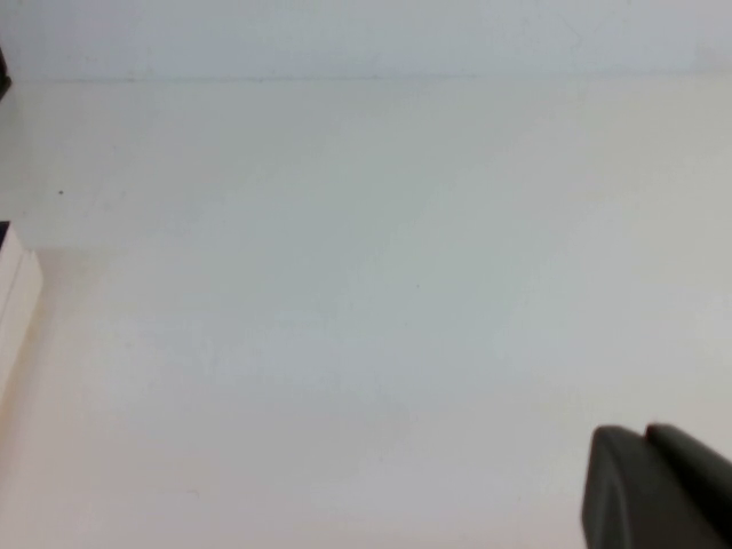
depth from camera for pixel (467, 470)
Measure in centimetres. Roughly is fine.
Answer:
29 cm
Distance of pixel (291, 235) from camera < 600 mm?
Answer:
yep
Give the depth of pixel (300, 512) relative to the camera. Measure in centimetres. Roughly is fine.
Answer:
28 cm
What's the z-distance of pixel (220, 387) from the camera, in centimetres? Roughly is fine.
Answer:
33 cm
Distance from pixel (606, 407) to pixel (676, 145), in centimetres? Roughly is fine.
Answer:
26 cm
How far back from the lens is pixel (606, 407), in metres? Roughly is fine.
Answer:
0.32 m
